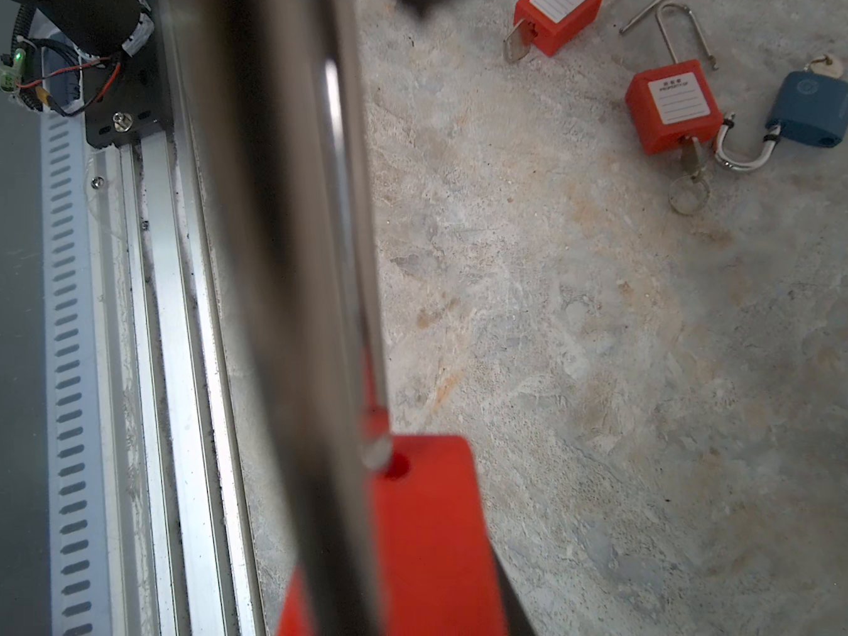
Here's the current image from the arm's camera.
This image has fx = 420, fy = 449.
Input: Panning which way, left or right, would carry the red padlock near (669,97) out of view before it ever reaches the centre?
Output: left
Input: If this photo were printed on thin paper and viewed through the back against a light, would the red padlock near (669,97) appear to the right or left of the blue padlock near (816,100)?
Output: right
